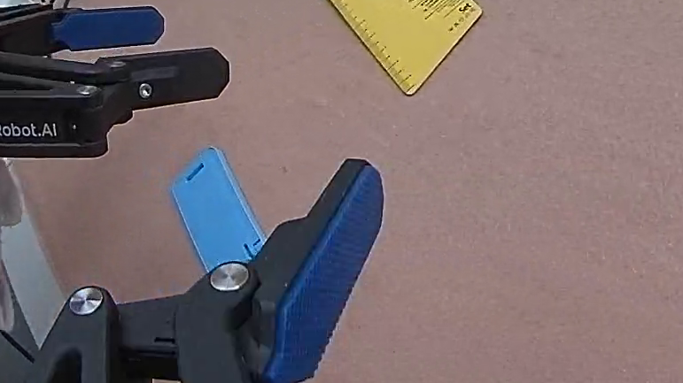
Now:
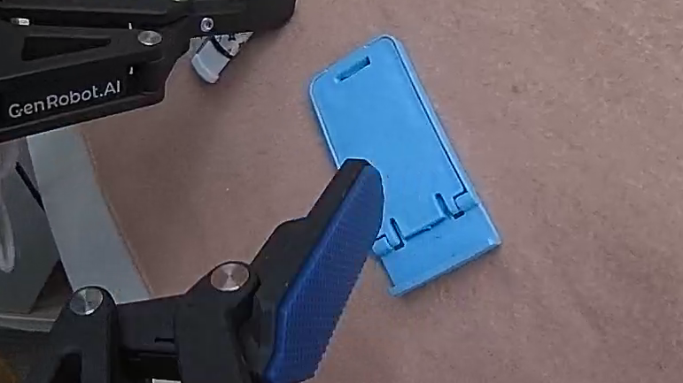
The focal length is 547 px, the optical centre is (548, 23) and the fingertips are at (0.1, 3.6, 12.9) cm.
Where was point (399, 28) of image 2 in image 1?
[217, 140]
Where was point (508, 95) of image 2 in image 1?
[278, 173]
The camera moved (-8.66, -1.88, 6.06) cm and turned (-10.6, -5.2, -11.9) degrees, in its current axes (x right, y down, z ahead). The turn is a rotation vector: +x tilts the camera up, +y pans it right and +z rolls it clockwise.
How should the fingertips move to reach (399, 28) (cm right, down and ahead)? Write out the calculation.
In image 1: (217, 140)
Lens distortion: too large to triangulate
Depth ≈ 16.6 cm
Right of the camera = (x - centre x) · depth / focal length = (399 - 548) · 16.6 / 547 = -4.5 cm
Down from the camera = (y - centre y) · depth / focal length = (28 - 23) · 16.6 / 547 = 0.2 cm
From the fingertips = (right, down, depth) - fingertips = (-4.5, 0.2, 16.6) - (0.1, 3.6, 12.9) = (-4.6, -3.4, 3.7) cm
Is that point where the fingertips would close? no
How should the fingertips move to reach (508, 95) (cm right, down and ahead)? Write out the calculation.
In image 1: (278, 173)
Lens distortion: too large to triangulate
Depth ≈ 15.3 cm
Right of the camera = (x - centre x) · depth / focal length = (508 - 548) · 15.3 / 547 = -1.1 cm
Down from the camera = (y - centre y) · depth / focal length = (95 - 23) · 15.3 / 547 = 2.0 cm
From the fingertips = (right, down, depth) - fingertips = (-1.1, 2.0, 15.3) - (0.1, 3.6, 12.9) = (-1.2, -1.6, 2.4) cm
Is that point where the fingertips would close? no
